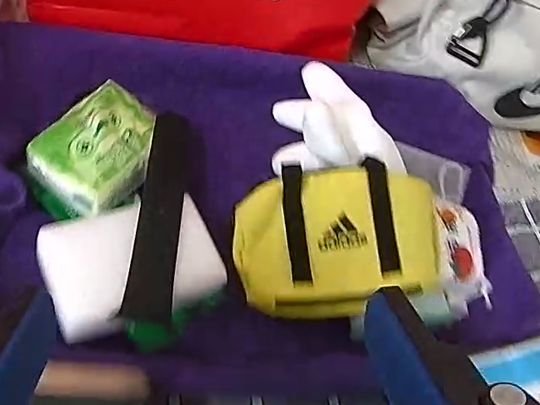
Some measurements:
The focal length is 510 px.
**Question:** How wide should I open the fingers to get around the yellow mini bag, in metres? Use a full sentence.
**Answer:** From the image, the width of the yellow mini bag is estimated at 0.106 metres.

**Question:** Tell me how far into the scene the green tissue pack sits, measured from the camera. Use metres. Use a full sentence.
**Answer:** The green tissue pack lies at roughly 0.265 metres from the camera.

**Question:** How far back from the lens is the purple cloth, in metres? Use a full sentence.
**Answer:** The depth of the purple cloth is 0.295 metres.

